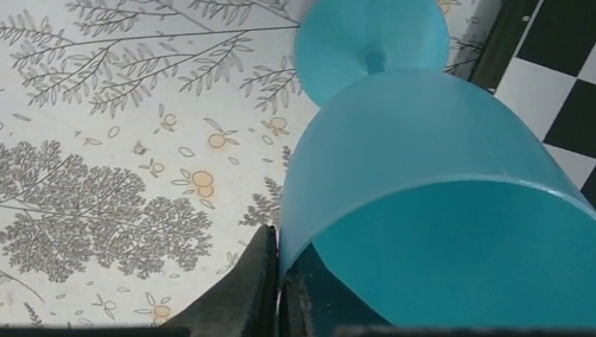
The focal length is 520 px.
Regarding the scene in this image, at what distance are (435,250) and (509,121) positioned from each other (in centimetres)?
5.1

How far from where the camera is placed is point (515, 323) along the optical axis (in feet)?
0.451

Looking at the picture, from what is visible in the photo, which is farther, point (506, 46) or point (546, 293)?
point (506, 46)

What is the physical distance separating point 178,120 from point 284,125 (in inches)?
2.17

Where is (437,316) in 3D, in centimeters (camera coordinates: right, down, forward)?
(4.0, 4.2, 14.8)

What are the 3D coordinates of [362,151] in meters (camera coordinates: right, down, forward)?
(0.014, -0.004, 0.114)

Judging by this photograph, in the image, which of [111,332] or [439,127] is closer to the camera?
[111,332]

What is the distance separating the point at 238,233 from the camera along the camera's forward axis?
29.8 centimetres

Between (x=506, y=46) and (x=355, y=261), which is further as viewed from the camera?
(x=506, y=46)

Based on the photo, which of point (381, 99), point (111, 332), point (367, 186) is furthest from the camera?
point (381, 99)

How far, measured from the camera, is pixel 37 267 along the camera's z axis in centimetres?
29.5

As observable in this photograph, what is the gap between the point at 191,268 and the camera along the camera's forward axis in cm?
30.5

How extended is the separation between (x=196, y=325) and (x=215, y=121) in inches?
7.83

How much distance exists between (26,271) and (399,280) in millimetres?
237

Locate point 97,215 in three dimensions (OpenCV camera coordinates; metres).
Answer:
(-0.112, 0.026, 0.284)

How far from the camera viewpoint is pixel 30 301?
0.999ft

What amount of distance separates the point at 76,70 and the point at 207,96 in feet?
0.213

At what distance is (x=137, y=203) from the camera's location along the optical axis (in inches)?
11.16

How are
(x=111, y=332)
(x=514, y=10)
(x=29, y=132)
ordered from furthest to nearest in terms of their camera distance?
1. (x=29, y=132)
2. (x=514, y=10)
3. (x=111, y=332)

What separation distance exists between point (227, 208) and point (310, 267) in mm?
189

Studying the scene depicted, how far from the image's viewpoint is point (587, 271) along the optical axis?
0.125 metres

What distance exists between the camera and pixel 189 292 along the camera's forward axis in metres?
0.312

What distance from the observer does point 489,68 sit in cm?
24.9
